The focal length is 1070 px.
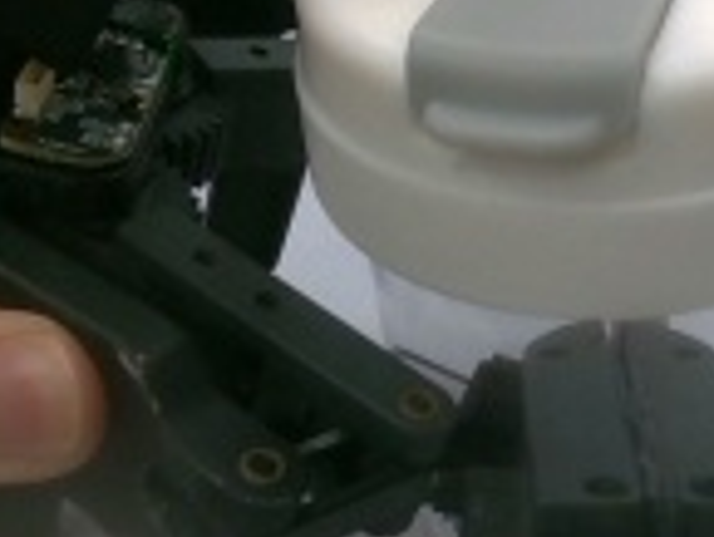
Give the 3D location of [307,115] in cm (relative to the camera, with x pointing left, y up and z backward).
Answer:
(0.6, 1.9, -13.9)

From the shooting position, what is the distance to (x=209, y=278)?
5.25 inches

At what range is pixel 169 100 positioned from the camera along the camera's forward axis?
16.3 centimetres

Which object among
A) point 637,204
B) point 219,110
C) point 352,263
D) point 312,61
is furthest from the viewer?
point 352,263

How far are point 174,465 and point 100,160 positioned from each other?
0.140 ft

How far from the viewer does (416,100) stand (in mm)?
116

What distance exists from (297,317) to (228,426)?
0.064 ft

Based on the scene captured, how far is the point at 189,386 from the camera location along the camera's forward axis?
11.9 centimetres

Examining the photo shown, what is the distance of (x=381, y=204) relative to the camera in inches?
5.04

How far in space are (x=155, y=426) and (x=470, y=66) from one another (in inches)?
1.96

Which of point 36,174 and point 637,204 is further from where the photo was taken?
point 36,174

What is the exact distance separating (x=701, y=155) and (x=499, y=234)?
0.077ft

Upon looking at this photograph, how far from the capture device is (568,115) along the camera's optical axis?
4.29 inches

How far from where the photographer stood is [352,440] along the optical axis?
0.12 metres

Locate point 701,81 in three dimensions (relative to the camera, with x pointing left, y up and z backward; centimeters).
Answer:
(-3.6, 1.9, -10.8)

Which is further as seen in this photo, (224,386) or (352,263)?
(352,263)

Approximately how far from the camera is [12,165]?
135 millimetres

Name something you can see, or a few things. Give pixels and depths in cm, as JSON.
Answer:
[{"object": "lid", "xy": [608, 71], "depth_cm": 10.7}]
